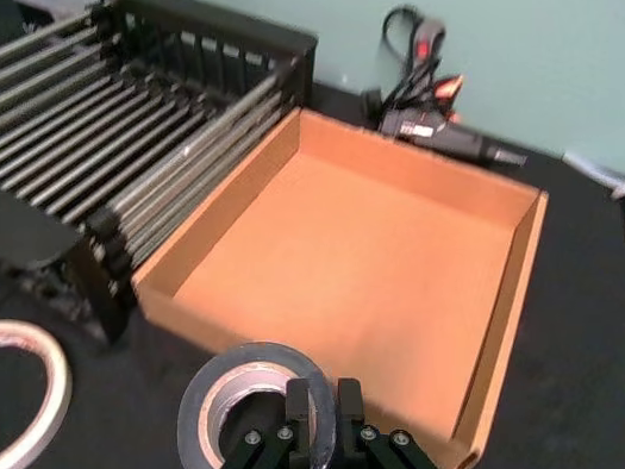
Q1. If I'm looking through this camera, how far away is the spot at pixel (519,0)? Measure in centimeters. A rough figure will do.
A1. ~36 cm

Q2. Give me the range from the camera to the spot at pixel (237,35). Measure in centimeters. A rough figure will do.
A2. ~38 cm

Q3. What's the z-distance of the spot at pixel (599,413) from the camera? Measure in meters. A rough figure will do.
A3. ~0.26 m

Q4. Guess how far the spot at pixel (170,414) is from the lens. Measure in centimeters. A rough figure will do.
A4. ~25 cm

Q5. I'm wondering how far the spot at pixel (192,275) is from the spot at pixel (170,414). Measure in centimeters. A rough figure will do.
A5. ~9 cm

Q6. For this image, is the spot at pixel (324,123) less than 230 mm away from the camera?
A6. no

